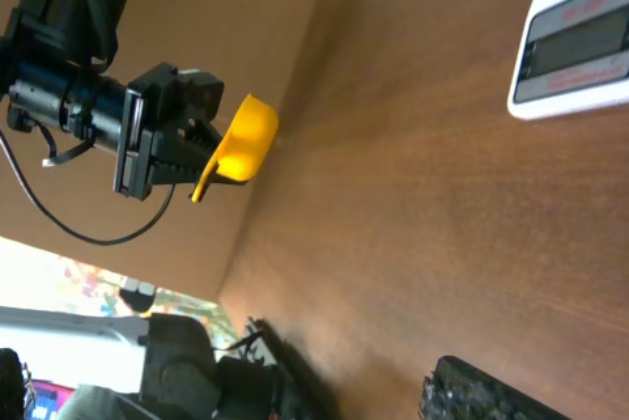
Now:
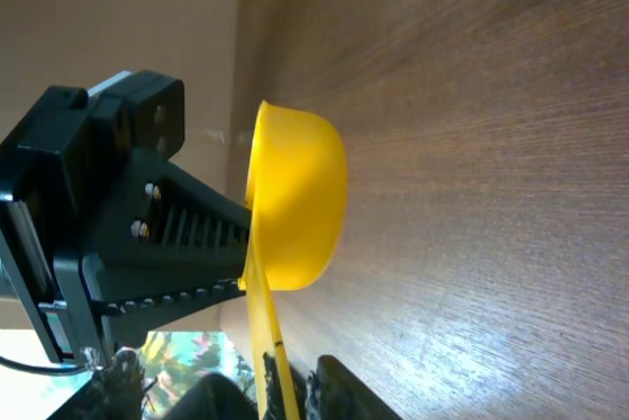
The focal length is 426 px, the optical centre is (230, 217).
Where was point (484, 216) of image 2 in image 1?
[418, 199]
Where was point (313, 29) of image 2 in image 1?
[353, 58]
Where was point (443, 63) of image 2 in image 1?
[424, 93]
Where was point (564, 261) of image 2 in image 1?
[450, 225]
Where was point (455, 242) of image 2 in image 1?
[397, 217]
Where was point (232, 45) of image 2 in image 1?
[292, 62]
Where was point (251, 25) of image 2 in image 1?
[311, 49]
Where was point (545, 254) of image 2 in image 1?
[443, 222]
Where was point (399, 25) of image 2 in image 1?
[407, 63]
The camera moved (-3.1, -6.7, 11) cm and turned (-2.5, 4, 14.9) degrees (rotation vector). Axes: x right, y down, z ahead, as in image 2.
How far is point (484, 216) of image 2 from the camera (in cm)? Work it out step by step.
Same point in image 1: (418, 199)
Lens distortion: small
Corrected for the turn = (418, 199) rotated by (2.5, -4, -14.9) degrees = (372, 138)
Disparity in x = 372 − 484 = -112 px
Pixels from centre = 372 − 230 = 142 px
Depth = (focal length × move right − pixels from centre × move ahead) / disparity = (426 × (-3.1) − 142 × 11) / (-112) = (-1320.6 − 1562) / (-112) = -2882.6 / (-112) = 25.7 cm
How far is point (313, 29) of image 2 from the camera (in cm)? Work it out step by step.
Same point in image 1: (353, 58)
Lens distortion: small
Corrected for the turn = (353, 58) rotated by (2.5, -4, -14.9) degrees = (276, 16)
Disparity in x = 276 − 313 = -37 px
Pixels from centre = 276 − 230 = 46 px
Depth = (focal length × move right − pixels from centre × move ahead) / disparity = (426 × (-3.1) − 46 × 11) / (-37) = (-1320.6 − 506) / (-37) = -1826.6 / (-37) = 49.4 cm
